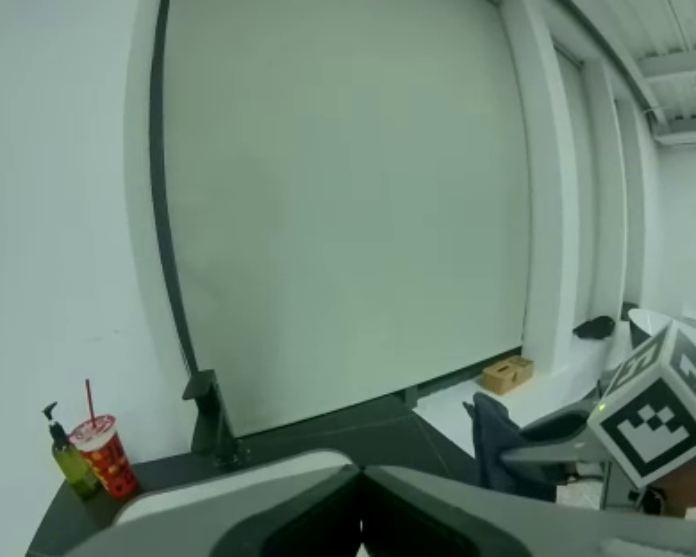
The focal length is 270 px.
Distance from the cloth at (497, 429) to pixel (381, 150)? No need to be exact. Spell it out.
eighty-four centimetres
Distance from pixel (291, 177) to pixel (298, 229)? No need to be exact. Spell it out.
fifteen centimetres
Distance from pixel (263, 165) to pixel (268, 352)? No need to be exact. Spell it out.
fifty-three centimetres
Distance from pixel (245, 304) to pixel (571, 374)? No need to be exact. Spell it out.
one hundred sixty-eight centimetres
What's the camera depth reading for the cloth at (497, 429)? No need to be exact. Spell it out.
twenty-two centimetres
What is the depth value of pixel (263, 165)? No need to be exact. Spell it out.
seventy-two centimetres
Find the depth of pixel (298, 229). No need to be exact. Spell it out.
seventy-seven centimetres
